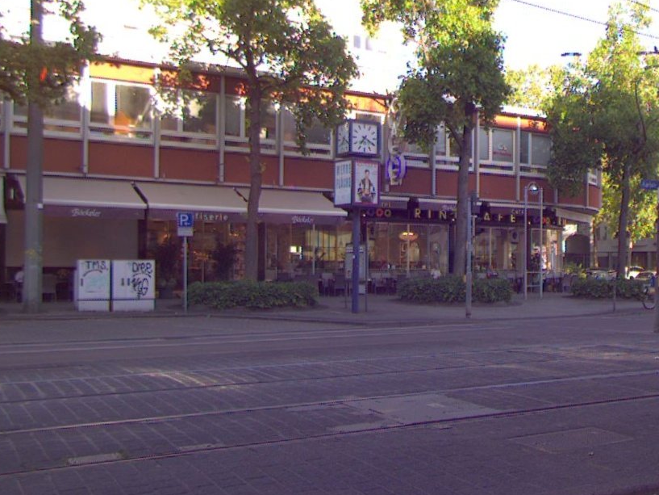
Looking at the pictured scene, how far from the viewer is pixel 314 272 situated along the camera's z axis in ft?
103

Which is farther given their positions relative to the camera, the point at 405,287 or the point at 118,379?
the point at 405,287

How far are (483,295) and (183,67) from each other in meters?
12.1

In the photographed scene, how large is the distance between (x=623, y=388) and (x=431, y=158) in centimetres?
2577

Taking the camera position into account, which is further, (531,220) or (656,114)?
(531,220)

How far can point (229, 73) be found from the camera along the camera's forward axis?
29551mm

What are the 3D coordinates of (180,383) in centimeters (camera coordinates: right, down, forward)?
(-157, 141, 891)

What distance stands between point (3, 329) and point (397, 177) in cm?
1777

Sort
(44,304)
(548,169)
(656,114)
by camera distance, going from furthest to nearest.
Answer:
1. (548,169)
2. (656,114)
3. (44,304)

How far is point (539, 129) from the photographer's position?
35934mm

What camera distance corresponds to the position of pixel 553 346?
473 inches

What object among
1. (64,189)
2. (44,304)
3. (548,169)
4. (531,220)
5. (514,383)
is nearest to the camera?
(514,383)

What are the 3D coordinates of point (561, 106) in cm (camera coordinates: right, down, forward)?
(945, -551, 3137)

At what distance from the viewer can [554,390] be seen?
7.99 meters

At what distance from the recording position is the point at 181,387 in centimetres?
863

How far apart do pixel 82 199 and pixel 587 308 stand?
15809 mm

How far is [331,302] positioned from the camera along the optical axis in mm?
25110

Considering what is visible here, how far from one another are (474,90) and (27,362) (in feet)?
66.0

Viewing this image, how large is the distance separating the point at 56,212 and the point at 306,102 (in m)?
9.30

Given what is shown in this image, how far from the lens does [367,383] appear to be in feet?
28.8

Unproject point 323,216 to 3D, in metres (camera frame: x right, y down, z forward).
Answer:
(-0.13, -1.06, 28.73)

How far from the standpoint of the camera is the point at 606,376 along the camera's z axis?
8.92 m

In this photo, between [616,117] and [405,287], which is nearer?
[405,287]
